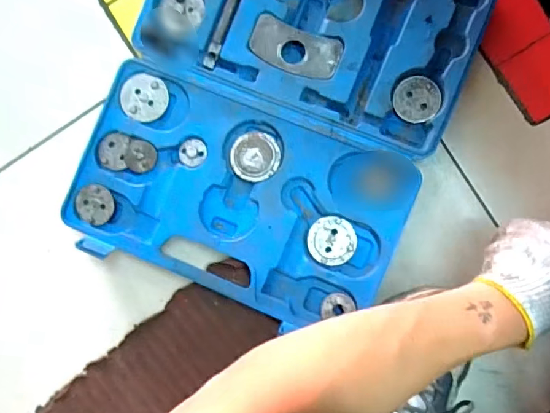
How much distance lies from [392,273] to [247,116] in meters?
0.227

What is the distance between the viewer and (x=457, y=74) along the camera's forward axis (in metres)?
0.457

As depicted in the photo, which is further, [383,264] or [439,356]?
[383,264]

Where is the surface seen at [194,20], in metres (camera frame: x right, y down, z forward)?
(-0.087, -0.201, 0.499)

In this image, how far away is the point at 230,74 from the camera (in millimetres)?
491

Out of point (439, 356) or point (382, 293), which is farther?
point (382, 293)

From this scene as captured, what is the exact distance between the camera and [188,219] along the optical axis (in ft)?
1.620

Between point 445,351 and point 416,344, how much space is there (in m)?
0.025

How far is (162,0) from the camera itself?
19.77 inches

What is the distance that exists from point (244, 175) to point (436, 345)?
0.257m

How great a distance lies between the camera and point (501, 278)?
36.7 centimetres

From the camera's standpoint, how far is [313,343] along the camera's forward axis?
29.1cm

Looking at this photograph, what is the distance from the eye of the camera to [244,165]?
0.483 m

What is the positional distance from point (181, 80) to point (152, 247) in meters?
0.183

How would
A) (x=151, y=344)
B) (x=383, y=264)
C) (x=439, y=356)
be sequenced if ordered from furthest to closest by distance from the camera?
(x=151, y=344) → (x=383, y=264) → (x=439, y=356)

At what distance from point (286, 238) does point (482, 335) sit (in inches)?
8.29

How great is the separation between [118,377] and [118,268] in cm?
12.1

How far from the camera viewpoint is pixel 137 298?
0.518 metres

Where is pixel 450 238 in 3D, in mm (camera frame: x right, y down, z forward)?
(184, 34, 481)

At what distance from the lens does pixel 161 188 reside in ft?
1.636

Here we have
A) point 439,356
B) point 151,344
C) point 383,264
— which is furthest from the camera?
point 151,344

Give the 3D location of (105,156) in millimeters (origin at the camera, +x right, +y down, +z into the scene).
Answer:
(-186, -55, 505)

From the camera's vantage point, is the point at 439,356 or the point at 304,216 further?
the point at 304,216
